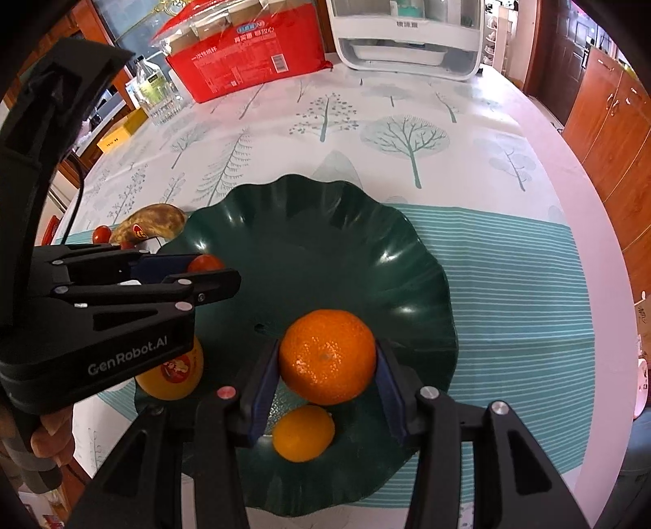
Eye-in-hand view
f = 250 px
(1) Which object, the point at <159, 302> or the point at <132, 150>, has more distance to the camera?
Solution: The point at <132, 150>.
(2) Tell me which of the point at <410, 171> and the point at <489, 395> is more distant from the lens.
Solution: The point at <410, 171>.
(3) Need to know the nearer one: the point at <280, 473> or the point at <168, 222>.
Solution: The point at <280, 473>.
(4) Distance of the point at <499, 206> from the lens?
Solution: About 0.179 m.
(5) How far are the point at <159, 302> and the point at <489, 395> from each other?
Solution: About 0.196 m.
